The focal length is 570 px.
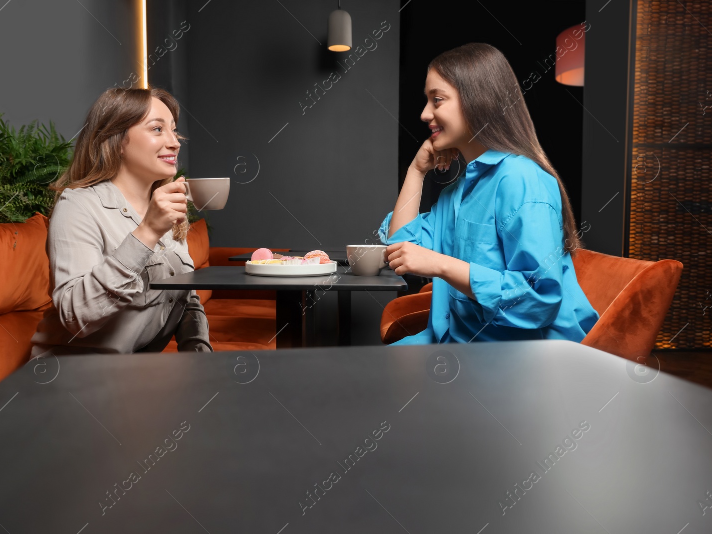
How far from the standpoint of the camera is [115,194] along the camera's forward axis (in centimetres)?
151

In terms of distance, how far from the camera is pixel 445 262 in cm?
126

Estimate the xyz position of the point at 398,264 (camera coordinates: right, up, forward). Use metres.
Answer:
(0.09, 0.01, 1.25)

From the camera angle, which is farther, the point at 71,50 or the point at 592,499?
the point at 71,50

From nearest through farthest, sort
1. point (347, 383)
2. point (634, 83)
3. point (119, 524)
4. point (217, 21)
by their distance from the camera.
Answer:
point (119, 524), point (347, 383), point (634, 83), point (217, 21)

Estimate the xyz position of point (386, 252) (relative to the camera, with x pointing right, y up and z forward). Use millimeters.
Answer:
(71, 33, 1358)

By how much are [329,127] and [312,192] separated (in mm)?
592

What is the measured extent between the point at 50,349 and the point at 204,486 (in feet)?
4.09

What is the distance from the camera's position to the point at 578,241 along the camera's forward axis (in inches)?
59.3

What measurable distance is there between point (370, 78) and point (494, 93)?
385 centimetres

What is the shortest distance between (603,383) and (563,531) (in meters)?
0.32

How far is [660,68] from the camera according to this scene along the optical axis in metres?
3.82

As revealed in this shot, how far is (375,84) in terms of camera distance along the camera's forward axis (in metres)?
5.08

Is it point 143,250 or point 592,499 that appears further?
point 143,250

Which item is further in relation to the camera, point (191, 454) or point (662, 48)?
point (662, 48)

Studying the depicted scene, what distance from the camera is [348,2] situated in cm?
505

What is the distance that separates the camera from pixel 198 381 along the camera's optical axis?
1.92 feet

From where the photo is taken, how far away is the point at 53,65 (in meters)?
2.80

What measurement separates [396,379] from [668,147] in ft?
13.0

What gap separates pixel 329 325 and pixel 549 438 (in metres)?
3.25

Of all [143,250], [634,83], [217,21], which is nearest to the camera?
[143,250]

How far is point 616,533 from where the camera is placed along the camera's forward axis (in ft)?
1.00

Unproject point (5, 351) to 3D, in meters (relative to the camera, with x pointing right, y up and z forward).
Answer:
(-0.98, -0.24, 1.58)
